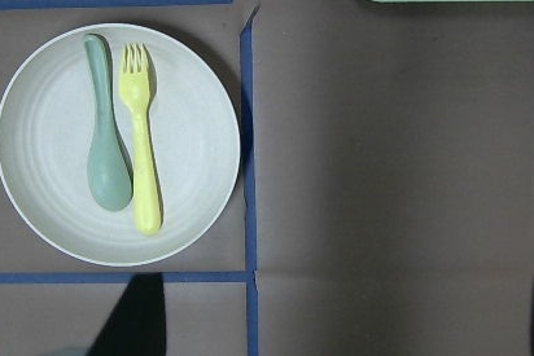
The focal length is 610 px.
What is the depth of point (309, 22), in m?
0.494
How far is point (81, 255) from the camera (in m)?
0.522
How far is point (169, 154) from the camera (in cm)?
51.2
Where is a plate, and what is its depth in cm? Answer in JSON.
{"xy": [47, 106], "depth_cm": 50.8}
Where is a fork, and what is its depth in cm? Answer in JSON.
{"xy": [134, 74], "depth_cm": 49.0}
